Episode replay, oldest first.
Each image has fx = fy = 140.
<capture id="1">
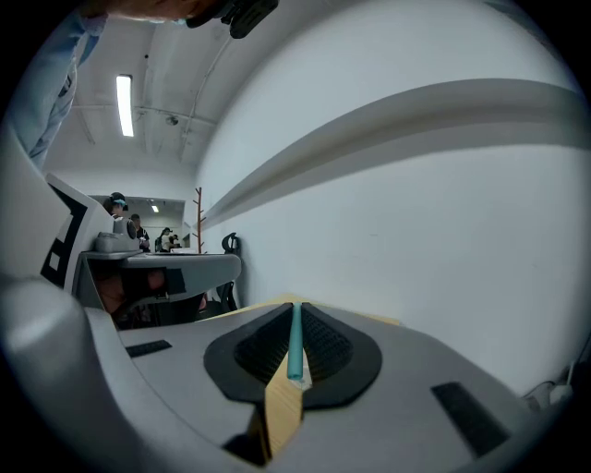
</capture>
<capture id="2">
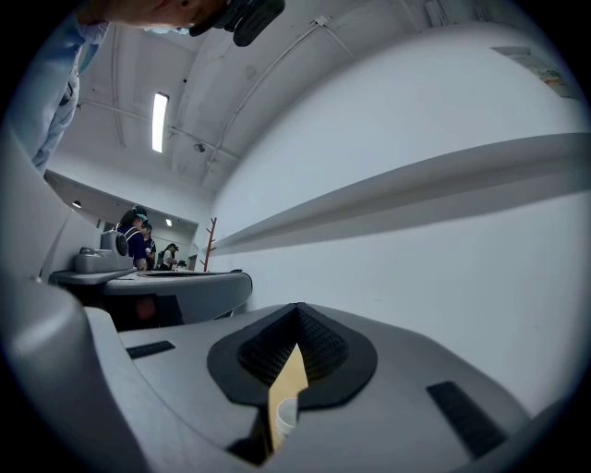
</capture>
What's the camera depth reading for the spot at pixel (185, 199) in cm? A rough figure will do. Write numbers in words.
Two hundred eighty-six centimetres.
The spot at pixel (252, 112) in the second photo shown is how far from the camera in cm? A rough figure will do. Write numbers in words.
One hundred fifty-one centimetres.
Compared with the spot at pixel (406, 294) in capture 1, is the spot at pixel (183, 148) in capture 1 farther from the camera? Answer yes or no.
Yes.
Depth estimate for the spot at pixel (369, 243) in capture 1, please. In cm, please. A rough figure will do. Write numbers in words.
Fifty centimetres.
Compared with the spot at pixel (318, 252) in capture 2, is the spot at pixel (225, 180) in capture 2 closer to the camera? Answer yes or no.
No.
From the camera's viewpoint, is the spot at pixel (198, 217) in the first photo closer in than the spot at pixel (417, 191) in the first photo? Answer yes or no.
No.
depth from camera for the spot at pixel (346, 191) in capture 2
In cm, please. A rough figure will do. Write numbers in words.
Fifty-four centimetres.
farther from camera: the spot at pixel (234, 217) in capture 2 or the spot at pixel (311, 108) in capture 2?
The spot at pixel (234, 217) in capture 2.
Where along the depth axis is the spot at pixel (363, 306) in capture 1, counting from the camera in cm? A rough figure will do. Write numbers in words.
Fifty-two centimetres.
